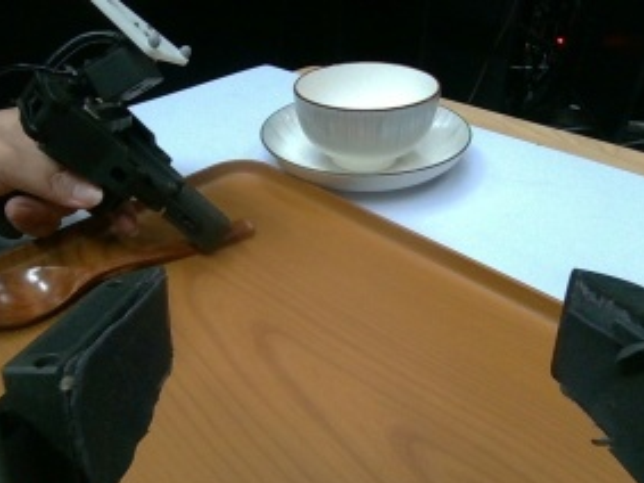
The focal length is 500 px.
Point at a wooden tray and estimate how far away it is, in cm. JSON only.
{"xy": [369, 424], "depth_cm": 22.7}
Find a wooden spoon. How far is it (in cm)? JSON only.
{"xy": [21, 295], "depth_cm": 29.4}
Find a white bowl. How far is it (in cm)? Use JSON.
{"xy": [358, 121], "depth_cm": 35.2}
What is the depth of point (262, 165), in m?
0.41
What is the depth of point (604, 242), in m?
0.34
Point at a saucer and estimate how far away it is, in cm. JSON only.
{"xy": [433, 158], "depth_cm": 39.6}
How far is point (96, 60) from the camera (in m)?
0.28
